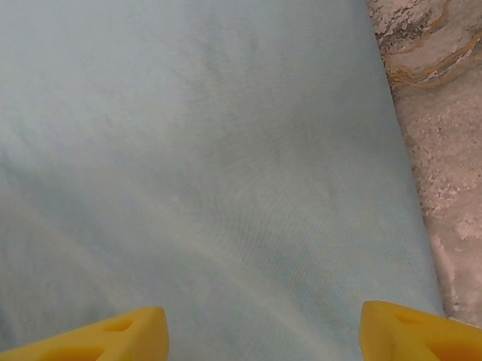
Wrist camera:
Input: Which side of the fingers is the cloth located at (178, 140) on, and how far over? Use centimetres. Positive means right.
Output: -4
Input: Quick check: fingertips to the cloth, along the approach axis, how far? Use centimetres.
Output: 11
